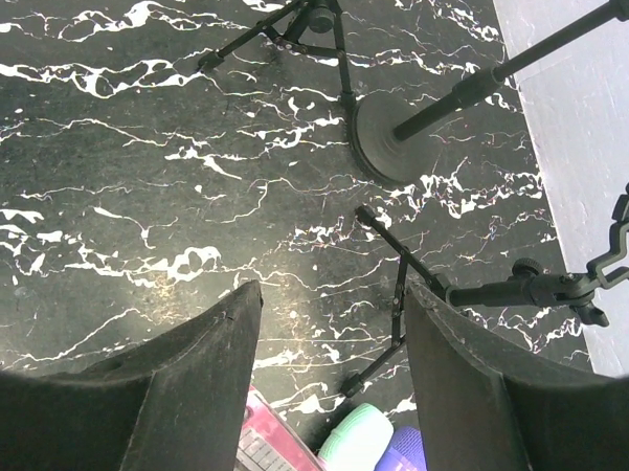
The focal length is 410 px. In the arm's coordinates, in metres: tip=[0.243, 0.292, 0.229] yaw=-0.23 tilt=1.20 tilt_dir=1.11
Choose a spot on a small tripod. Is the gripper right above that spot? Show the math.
Small tripod: at (315, 5)
Where the gripper would land: (196, 323)
Offset right in the picture: about 0.049 m
Offset up in the picture: about 0.251 m
Picture right, in the arm's axes = (cos(yaw), sin(yaw)) = (cos(-0.23), sin(-0.23)) = (0.974, -0.228)
Picture up, in the arm's axes = (-sin(yaw), cos(yaw)) = (0.228, 0.974)
Move = offset right * picture right + offset up * picture up = 0.049 * (0.974, -0.228) + 0.251 * (0.228, 0.974) = (0.105, 0.233) m
New position = tip + move = (0.243, 0.292) + (0.105, 0.233) = (0.348, 0.525) m
Distance to move = sqrt(0.105^2 + 0.233^2) = 0.256 m
Lined up (within 0.02 m)? 0.256 >= 0.02, so no
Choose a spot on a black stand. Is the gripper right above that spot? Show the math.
Black stand: at (396, 160)
Where the gripper would land: (196, 323)
Offset right in the picture: about 0.189 m
Offset up in the picture: about 0.178 m
Picture right, in the arm's axes = (cos(yaw), sin(yaw)) = (cos(-0.23), sin(-0.23)) = (0.974, -0.228)
Picture up, in the arm's axes = (-sin(yaw), cos(yaw)) = (0.228, 0.974)
Move = offset right * picture right + offset up * picture up = 0.189 * (0.974, -0.228) + 0.178 * (0.228, 0.974) = (0.225, 0.130) m
New position = tip + move = (0.243, 0.292) + (0.225, 0.130) = (0.468, 0.422) m
Distance to move = sqrt(0.225^2 + 0.130^2) = 0.260 m
Lined up (within 0.02 m)? 0.260 >= 0.02, so no
